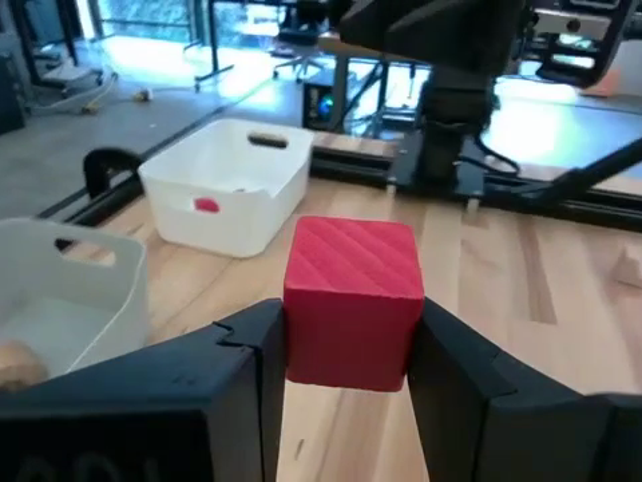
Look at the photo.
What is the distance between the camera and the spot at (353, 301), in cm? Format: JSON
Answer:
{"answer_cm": 9.2}
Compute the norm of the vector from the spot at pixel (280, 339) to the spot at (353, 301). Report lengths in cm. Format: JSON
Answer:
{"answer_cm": 1.7}
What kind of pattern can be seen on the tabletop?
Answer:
Wood grain in pale planks
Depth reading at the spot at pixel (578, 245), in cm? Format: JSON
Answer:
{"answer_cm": 51.2}
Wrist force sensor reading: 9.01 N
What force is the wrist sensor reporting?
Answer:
9.01 N
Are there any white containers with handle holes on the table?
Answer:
Yes, there are white bins with handle holes on the table.
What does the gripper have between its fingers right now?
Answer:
A red block
